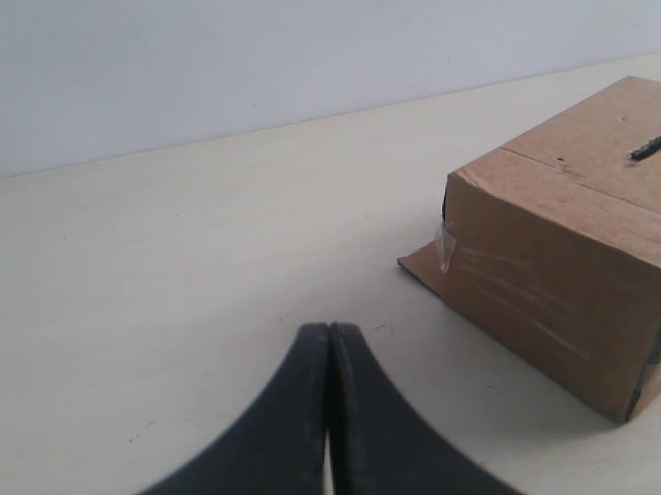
Question: What is the distance between the camera and the box at <568, 259>, in mm?
Answer: 257 millimeters

Question: Which one's nearer, the spot at pixel <344, 349> or the spot at pixel <292, 245>?
Answer: the spot at pixel <344, 349>

Question: Quick one: depth of the spot at pixel <522, 54>, in mm?
Answer: 657 millimeters

Question: camera to the spot at pixel <624, 177> distance pls
Measure in mm.
Answer: 279 millimeters

Question: Camera-to-spot at pixel <248, 75> range, in mm?
Answer: 619 millimeters

